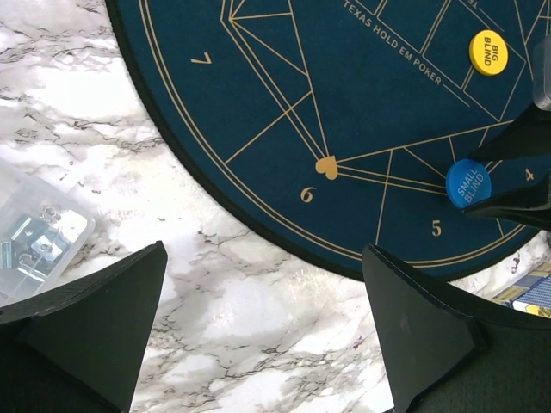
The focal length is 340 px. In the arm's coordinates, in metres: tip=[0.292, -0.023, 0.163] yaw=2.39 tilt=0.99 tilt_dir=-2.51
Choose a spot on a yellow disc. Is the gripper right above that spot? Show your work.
Yellow disc: at (488, 52)
Going straight down, the gripper lands at: (221, 247)
Error right in the picture ≈ 0.292 m
Error up in the picture ≈ 0.218 m
Picture right, in the arm's axes = (cos(yaw), sin(yaw)) = (cos(2.39), sin(2.39)) = (-0.731, 0.683)
Picture up, in the arm's axes = (-sin(yaw), cos(yaw)) = (-0.683, -0.731)
Move = error right * picture right + error up * picture up = 0.292 * (-0.731, 0.683) + 0.218 * (-0.683, -0.731) = (-0.362, 0.040) m
New position = tip + move = (0.292, -0.023) + (-0.362, 0.040) = (-0.070, 0.017) m
Distance to move = sqrt((-0.362)^2 + 0.040^2) = 0.364 m
Lined up (within 0.02 m)? 0.364 >= 0.02, so no
